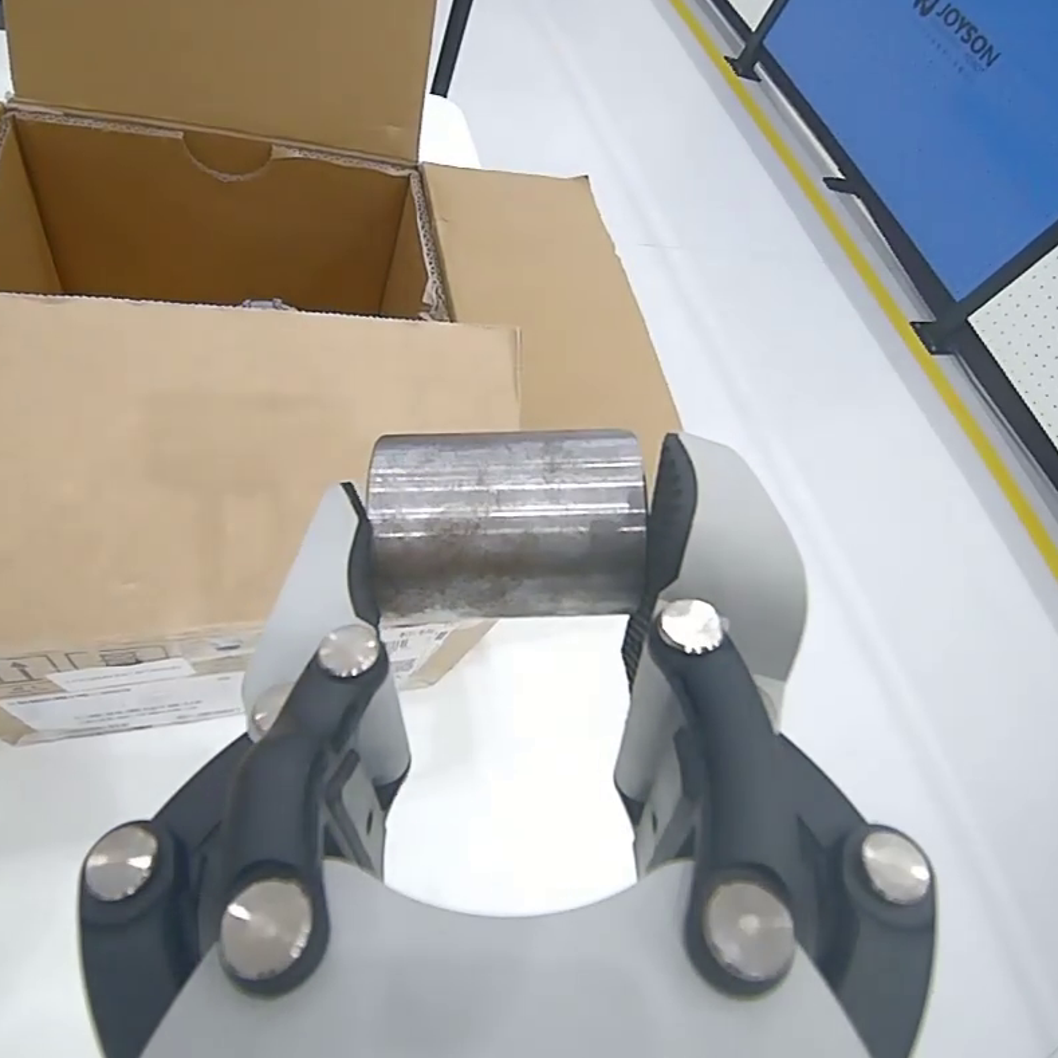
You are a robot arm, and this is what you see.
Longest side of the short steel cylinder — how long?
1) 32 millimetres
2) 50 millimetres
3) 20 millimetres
2)
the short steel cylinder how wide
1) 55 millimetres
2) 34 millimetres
2)
